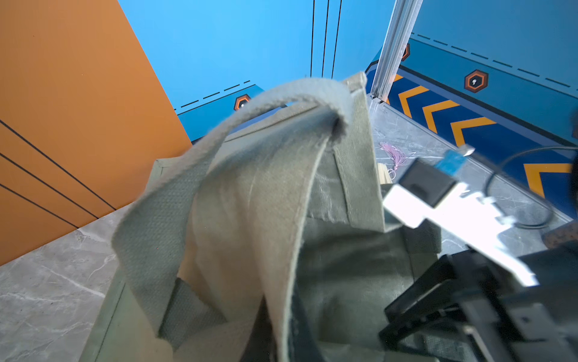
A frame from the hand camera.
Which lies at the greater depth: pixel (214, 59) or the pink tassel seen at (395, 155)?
That's the pink tassel seen at (395, 155).
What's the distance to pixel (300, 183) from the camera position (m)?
I'd estimate 0.074m.
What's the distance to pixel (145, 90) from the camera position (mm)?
337mm from the camera.
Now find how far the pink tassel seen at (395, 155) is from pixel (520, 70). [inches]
Somewhere around 10.5in.
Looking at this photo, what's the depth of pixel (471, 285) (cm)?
13.7cm.
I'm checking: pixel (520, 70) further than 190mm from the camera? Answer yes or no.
yes
